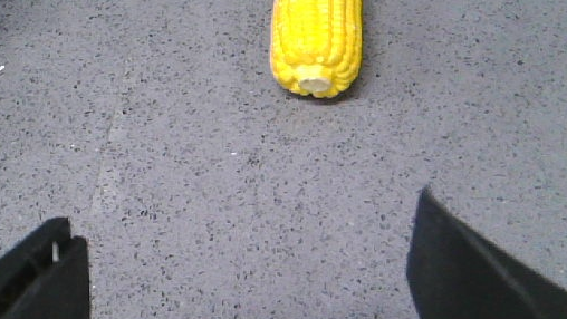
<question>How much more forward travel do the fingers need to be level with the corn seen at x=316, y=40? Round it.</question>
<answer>19 centimetres</answer>
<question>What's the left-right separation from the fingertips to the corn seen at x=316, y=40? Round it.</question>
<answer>4 centimetres right</answer>
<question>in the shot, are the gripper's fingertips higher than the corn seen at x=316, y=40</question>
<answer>no</answer>
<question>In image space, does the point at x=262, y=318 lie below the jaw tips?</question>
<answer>yes</answer>
